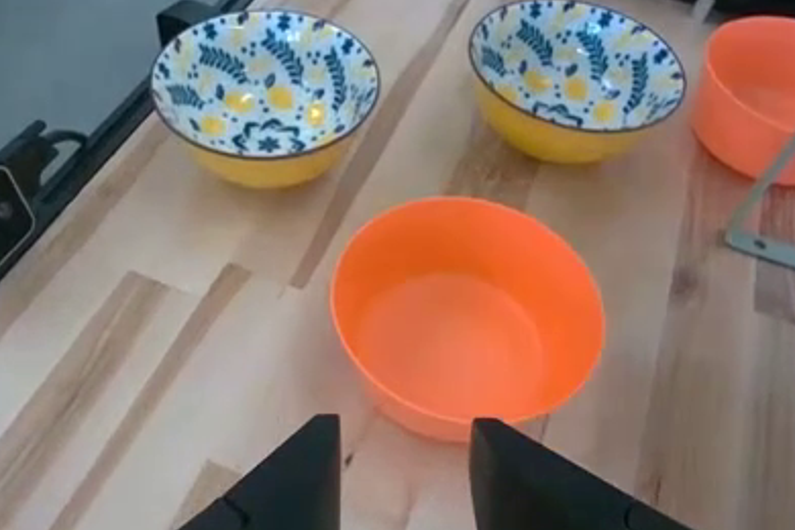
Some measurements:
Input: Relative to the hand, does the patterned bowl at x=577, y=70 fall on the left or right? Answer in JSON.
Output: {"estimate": "right"}
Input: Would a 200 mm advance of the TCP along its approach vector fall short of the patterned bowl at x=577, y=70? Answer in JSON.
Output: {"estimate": true}
